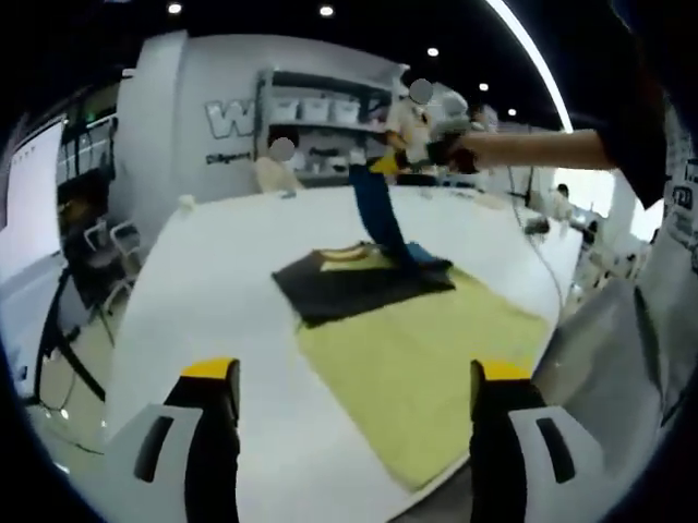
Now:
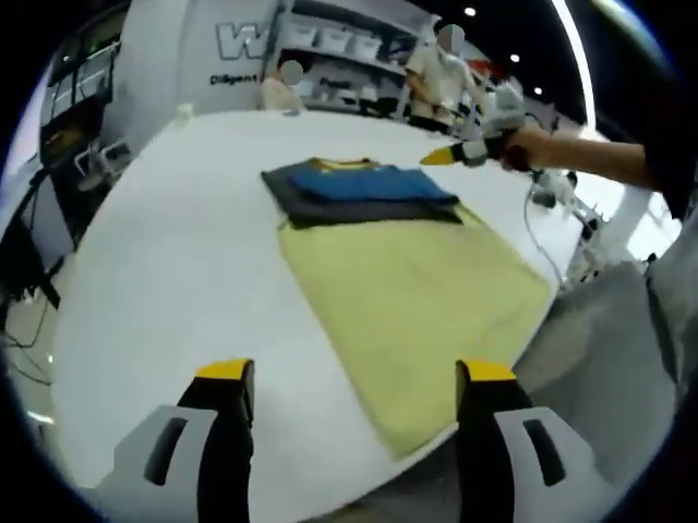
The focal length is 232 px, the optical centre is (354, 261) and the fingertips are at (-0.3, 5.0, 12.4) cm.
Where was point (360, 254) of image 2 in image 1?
[367, 342]
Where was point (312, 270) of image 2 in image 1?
[328, 364]
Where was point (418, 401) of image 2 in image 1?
[426, 447]
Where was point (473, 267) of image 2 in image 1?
[467, 329]
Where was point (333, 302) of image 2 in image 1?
[348, 387]
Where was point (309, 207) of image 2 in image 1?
[319, 306]
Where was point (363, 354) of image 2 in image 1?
[376, 421]
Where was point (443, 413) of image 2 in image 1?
[453, 449]
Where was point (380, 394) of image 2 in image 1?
[393, 447]
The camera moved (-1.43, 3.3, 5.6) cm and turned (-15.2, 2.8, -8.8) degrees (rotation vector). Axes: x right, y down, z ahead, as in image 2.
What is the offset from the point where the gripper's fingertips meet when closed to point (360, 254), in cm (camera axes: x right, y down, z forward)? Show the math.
Match in image 1: (367, 342)
Lens distortion: too large to triangulate
Depth ~ 24.7 cm
Right of the camera = (x - centre x) * depth / focal length = (360 - 354) * 24.7 / 232 = 0.6 cm
Down from the camera = (y - centre y) * depth / focal length = (254 - 261) * 24.7 / 232 = -0.7 cm
From the fingertips = (right, down, depth) - fingertips = (0.6, -0.7, 24.7) - (-0.3, 5.0, 12.4) = (0.9, -5.7, 12.3) cm
Would the fingertips close on that exact spot? no
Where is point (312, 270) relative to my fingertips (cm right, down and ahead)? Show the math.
Match in image 1: (328, 364)
Lens distortion: too large to triangulate
Depth ~ 21.6 cm
Right of the camera = (x - centre x) * depth / focal length = (312 - 354) * 21.6 / 232 = -3.9 cm
Down from the camera = (y - centre y) * depth / focal length = (270 - 261) * 21.6 / 232 = 0.8 cm
From the fingertips = (right, down, depth) - fingertips = (-3.9, 0.8, 21.6) - (-0.3, 5.0, 12.4) = (-3.6, -4.2, 9.2) cm
Would the fingertips close on that exact spot? no
